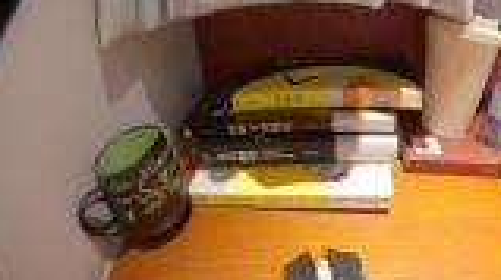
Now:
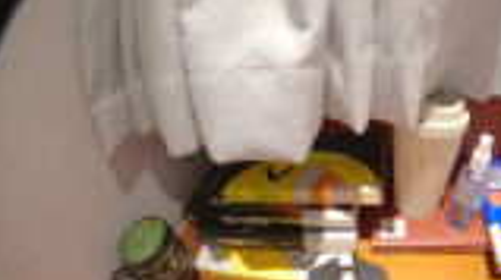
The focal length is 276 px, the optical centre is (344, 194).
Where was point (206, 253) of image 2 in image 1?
[203, 176]
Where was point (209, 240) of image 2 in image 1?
[209, 158]
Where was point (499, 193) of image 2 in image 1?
out of view
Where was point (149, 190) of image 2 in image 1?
[138, 105]
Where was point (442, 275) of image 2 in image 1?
[483, 196]
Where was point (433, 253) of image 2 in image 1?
[469, 174]
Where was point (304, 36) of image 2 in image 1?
out of view
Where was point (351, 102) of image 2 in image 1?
out of view
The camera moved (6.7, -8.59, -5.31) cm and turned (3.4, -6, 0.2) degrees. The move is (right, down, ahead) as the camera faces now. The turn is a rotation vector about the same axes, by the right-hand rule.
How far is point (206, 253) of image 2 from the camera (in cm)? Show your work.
Same point in image 1: (203, 176)
Lens distortion: too large to triangulate
Depth: about 34.8 cm
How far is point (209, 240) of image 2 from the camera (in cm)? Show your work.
Same point in image 1: (209, 158)
Lens distortion: too large to triangulate
Depth: about 34.3 cm
